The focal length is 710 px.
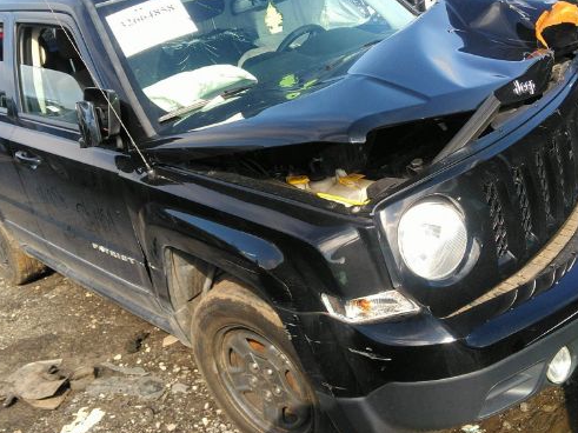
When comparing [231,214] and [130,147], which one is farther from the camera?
[130,147]

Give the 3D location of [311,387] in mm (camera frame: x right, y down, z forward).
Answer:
(79, 595, 2478)

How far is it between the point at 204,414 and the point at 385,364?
4.91 feet

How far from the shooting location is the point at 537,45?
293cm

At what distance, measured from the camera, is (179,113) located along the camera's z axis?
301cm

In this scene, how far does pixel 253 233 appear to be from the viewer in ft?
7.91

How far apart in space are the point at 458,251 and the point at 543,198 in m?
0.48

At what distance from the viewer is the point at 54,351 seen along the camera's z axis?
14.3ft

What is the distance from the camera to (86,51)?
311 cm

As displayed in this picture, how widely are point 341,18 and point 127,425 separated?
91.1 inches

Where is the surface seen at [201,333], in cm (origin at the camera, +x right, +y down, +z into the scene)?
(-36, 48, 295)

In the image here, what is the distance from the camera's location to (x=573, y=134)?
2.74 meters

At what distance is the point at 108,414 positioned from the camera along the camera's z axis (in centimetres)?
362

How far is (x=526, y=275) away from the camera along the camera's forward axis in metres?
2.48

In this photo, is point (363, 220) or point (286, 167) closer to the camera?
point (363, 220)

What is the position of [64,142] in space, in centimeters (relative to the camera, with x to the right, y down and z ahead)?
(-109, -36, 345)

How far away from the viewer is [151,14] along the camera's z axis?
323cm

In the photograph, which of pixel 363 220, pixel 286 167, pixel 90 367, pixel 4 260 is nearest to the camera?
pixel 363 220

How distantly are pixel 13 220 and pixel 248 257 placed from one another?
106 inches

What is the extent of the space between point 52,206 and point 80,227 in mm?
300

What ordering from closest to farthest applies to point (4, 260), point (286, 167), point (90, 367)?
1. point (286, 167)
2. point (90, 367)
3. point (4, 260)

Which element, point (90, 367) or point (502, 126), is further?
point (90, 367)

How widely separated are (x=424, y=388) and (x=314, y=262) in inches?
20.4
